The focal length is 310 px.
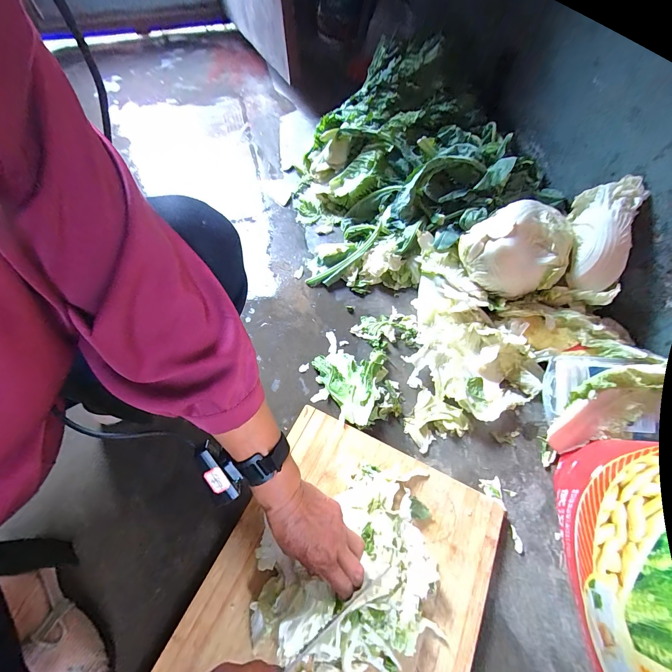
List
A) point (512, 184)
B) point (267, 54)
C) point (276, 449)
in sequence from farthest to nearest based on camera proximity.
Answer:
point (267, 54) > point (512, 184) > point (276, 449)

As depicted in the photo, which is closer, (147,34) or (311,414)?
(311,414)

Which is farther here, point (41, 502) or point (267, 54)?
point (267, 54)

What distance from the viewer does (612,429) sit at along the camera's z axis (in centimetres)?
53.9

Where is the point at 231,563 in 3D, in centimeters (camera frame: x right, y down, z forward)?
(-15.5, 33.8, 46.6)

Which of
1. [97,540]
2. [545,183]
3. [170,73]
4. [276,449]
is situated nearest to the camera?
[276,449]

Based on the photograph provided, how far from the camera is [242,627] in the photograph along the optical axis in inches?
16.61

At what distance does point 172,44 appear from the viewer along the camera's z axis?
1418 millimetres

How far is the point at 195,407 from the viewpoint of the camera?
290 millimetres

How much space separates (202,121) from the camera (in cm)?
120.3

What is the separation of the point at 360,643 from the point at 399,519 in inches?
5.96

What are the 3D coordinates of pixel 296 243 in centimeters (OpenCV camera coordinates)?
(-10.5, -24.2, 82.6)

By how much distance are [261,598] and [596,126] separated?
40.84 inches

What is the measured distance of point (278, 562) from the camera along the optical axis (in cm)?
42.2

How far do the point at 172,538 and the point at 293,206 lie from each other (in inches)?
31.91

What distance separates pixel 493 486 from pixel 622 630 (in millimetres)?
228

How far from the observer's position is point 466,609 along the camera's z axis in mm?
431

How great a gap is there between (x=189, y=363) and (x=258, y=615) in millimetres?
376

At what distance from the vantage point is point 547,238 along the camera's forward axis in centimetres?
58.5

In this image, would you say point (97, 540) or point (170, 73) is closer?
point (97, 540)

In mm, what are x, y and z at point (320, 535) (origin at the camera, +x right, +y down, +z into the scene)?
(-18, 236, 371)

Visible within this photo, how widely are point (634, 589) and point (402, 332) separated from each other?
0.47 m

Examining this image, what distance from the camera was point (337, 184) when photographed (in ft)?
2.63
